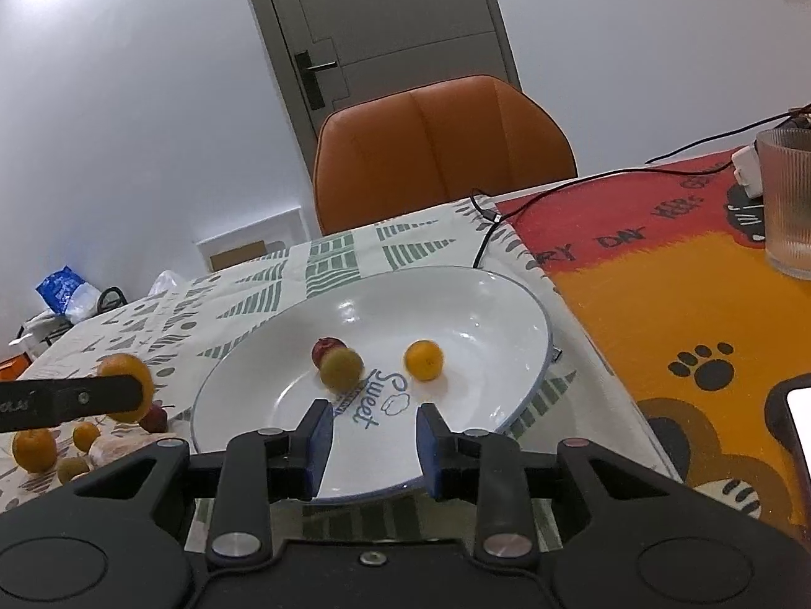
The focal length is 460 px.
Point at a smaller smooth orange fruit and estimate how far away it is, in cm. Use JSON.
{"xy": [423, 357], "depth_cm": 25.7}
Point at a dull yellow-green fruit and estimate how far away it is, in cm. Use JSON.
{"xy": [341, 371], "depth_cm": 27.2}
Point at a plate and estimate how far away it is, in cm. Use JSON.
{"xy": [489, 326], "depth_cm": 26.8}
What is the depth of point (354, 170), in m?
0.774
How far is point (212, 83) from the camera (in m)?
1.550
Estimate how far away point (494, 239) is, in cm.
41.6
